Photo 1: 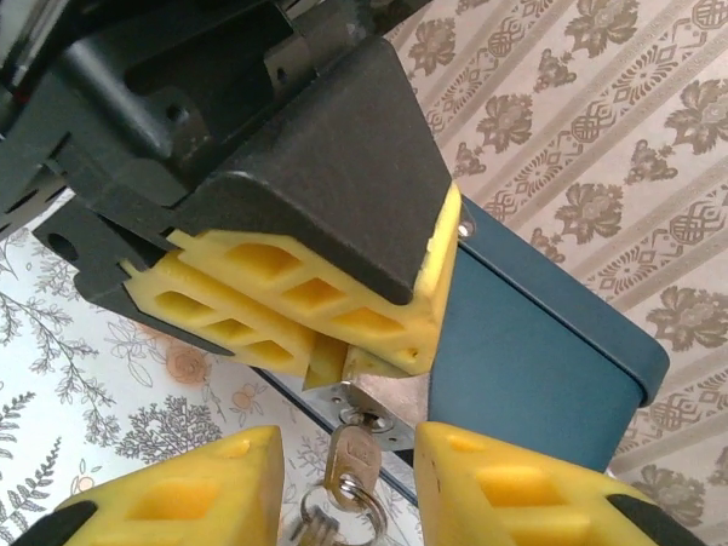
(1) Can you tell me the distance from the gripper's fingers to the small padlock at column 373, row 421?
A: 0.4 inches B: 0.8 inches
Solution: A
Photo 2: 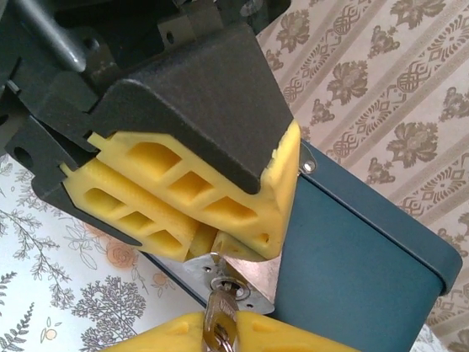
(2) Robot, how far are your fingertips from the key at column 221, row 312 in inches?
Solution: 0.3 inches
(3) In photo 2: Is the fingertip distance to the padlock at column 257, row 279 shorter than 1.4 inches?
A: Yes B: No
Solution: A
